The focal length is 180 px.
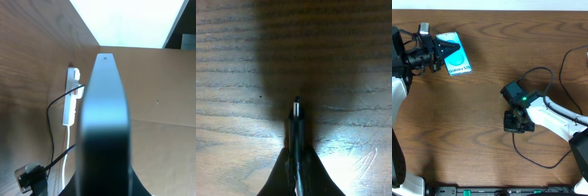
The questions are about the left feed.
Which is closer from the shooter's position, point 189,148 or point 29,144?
point 29,144

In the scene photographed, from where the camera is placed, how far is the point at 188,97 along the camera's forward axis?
0.934 meters

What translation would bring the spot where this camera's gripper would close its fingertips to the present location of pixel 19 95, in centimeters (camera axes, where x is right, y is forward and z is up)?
(-17.5, 30.2, 3.9)

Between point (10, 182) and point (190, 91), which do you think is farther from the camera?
point (190, 91)

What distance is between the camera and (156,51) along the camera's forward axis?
3.248 feet

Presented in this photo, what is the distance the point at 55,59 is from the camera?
54.4cm

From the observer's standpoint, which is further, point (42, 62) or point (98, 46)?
point (98, 46)

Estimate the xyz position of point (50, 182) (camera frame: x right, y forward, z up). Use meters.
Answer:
(-0.152, 0.582, -0.275)

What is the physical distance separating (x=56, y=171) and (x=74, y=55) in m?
0.432

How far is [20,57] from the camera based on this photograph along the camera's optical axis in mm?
389

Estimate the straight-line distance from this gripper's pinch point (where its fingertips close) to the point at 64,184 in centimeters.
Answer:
68.3

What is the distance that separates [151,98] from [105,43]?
0.419 metres

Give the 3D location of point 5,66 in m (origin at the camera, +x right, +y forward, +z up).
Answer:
(-0.175, 0.345, 0.059)

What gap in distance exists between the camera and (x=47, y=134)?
54.1 cm

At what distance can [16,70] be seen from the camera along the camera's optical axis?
379mm

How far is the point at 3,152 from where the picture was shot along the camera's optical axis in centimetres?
36.4

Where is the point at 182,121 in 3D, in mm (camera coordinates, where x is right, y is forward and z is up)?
(462, 941, -127)

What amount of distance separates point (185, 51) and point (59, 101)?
75.1 centimetres

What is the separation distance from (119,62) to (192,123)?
53.2cm

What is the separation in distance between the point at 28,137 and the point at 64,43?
320 mm

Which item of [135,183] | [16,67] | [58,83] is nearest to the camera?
[135,183]

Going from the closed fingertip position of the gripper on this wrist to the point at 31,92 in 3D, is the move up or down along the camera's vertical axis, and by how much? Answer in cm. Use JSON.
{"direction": "up", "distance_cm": 4.6}

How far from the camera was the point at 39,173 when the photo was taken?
32.0cm

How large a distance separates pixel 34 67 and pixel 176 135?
0.825 meters

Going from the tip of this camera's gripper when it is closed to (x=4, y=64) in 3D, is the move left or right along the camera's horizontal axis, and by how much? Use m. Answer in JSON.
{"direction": "left", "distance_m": 0.181}

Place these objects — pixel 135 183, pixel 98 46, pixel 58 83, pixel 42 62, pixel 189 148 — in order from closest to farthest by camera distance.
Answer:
1. pixel 135 183
2. pixel 42 62
3. pixel 58 83
4. pixel 189 148
5. pixel 98 46

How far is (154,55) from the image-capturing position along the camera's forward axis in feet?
3.254
